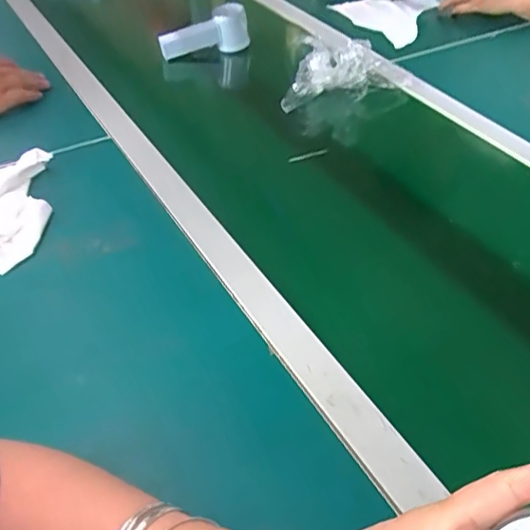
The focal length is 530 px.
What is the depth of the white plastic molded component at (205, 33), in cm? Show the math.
Edge pixels: (158, 38), (247, 25)
Physical size: about 15.3 cm
Size in the image = sqrt((247 - 158)^2 + (38 - 25)^2) = 90 px
Depth = focal length * physical size / size in the image = 530 * 15.3 / 90 = 90.1 cm
